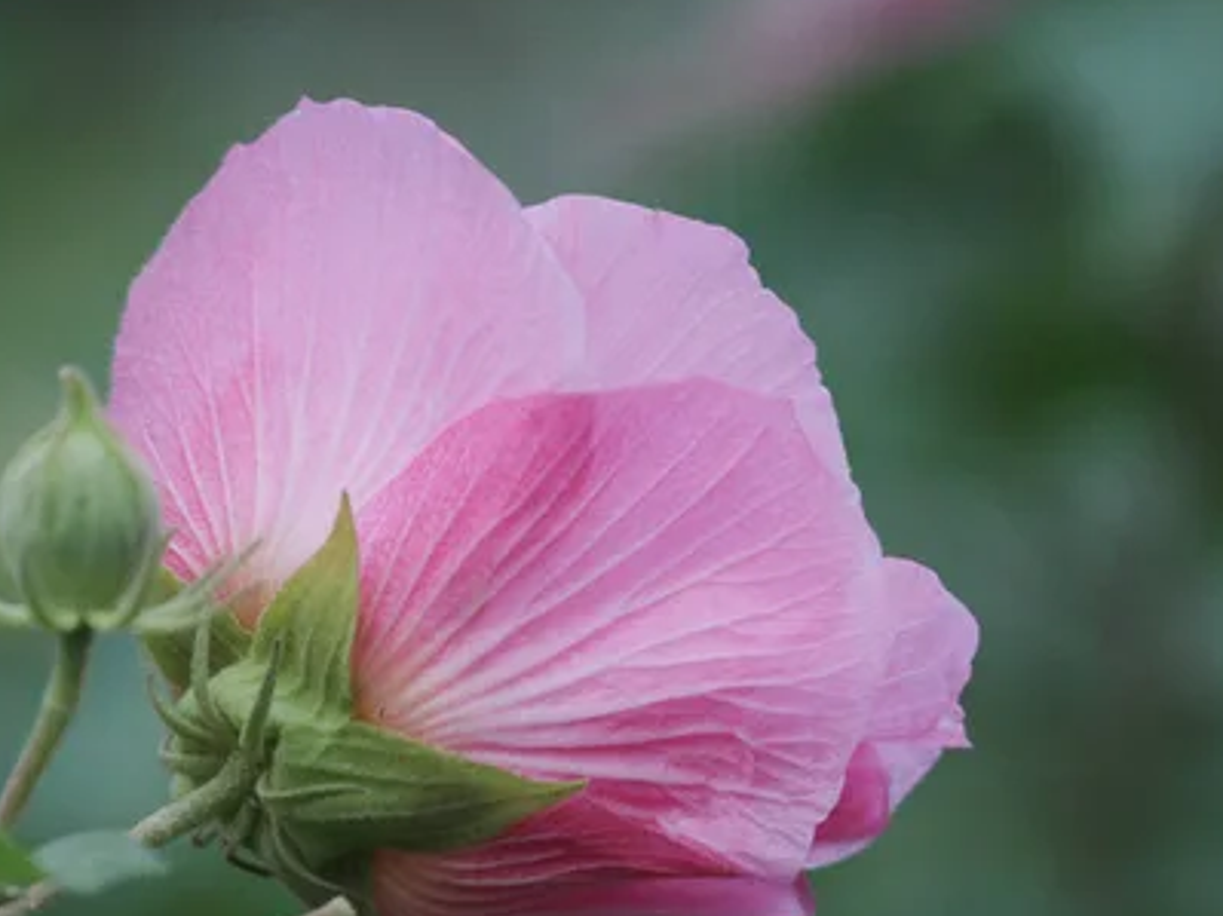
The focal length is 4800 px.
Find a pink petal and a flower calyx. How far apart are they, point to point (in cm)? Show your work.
Pink petal: pixel (632, 608), depth ≈ 45.9 cm
Flower calyx: pixel (320, 742), depth ≈ 45.9 cm
Gap across the image ≈ 3.3 cm
Depth gap = 45.9 − 45.9 = 0.0 cm
Total distance = √(gap across the image² + depth gap²) = √(3.3² + 0.0²) = 3.3 cm
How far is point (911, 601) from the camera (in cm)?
46.7
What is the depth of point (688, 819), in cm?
46.0
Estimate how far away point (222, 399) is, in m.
0.466
